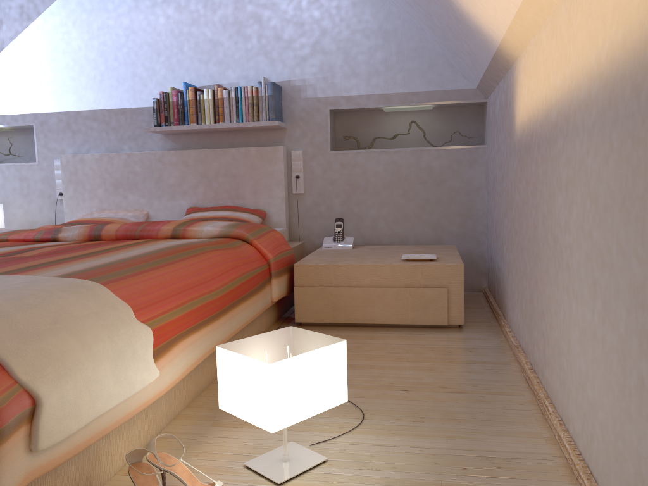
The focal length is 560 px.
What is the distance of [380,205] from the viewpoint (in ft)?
12.3

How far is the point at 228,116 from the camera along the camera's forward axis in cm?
363

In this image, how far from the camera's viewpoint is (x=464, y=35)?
2.74 metres

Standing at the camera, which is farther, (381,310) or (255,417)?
(381,310)

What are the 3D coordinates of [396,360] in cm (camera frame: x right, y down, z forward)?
(30, 49, 234)

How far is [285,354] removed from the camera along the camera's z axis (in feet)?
5.34

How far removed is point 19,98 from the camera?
412 centimetres

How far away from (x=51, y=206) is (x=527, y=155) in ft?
11.4

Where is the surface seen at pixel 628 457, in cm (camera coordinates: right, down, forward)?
(58, 41, 108)

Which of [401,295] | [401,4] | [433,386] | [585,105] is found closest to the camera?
[585,105]

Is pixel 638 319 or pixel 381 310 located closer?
pixel 638 319

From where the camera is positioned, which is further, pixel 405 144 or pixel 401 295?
pixel 405 144

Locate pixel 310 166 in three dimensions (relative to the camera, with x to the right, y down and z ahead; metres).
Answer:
(-0.09, -0.51, 3.79)

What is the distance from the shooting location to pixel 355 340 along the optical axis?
2645 millimetres

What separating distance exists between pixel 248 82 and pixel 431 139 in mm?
1322

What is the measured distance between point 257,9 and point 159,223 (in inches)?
67.7

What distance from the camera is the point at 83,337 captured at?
4.22 ft

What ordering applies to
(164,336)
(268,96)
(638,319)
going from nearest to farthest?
(638,319), (164,336), (268,96)

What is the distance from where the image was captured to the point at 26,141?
449 cm

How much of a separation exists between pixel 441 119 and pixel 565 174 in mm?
2438

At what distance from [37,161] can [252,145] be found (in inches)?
65.4

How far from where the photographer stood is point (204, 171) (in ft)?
12.5

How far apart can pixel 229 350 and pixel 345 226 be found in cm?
237
